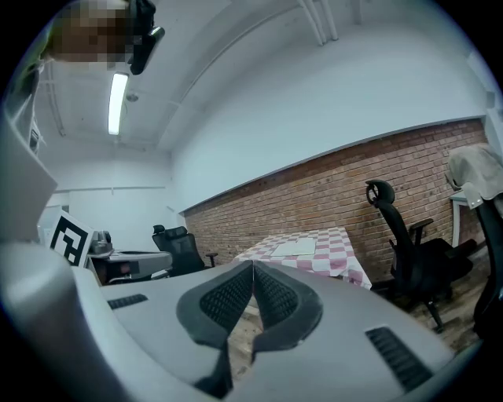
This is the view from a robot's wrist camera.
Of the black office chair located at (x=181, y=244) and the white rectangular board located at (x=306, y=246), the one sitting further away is the black office chair.
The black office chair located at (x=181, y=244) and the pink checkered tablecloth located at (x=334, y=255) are 186.1 cm apart.
